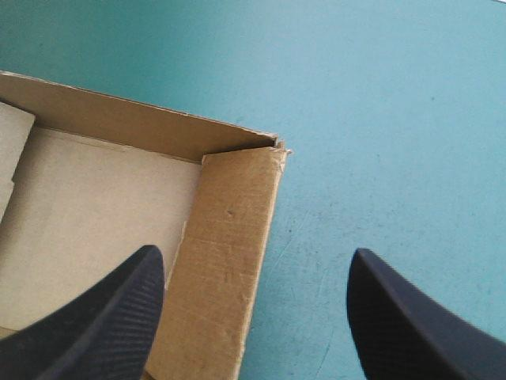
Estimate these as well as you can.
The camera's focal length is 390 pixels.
**Question:** How far across, left or right, is the box at (109, 176) from the jaws?
**Answer:** Left: 0.134 metres

**Question:** How far in the gripper's pointing direction does the box at (109, 176) lie beyond the fingertips?
**Answer:** 0.234 metres

